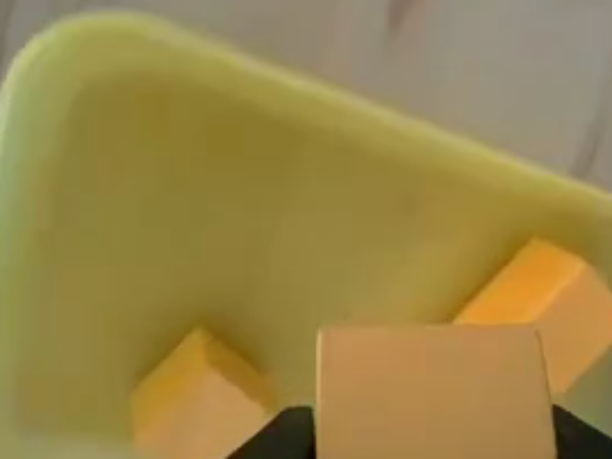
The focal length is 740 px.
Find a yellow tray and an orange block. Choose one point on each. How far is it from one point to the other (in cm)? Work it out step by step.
Yellow tray: pixel (212, 196), depth ≈ 20.5 cm
Orange block: pixel (547, 291), depth ≈ 21.6 cm
Gap in the image plane ≈ 9.9 cm
Depth gap = 21.6 - 20.5 = 1.1 cm
Distance = √(gap in the image plane² + depth gap²) = √(9.9² + 1.1²) = 10.0 cm
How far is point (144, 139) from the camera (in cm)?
19.4
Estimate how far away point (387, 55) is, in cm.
20.6
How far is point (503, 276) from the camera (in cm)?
23.3
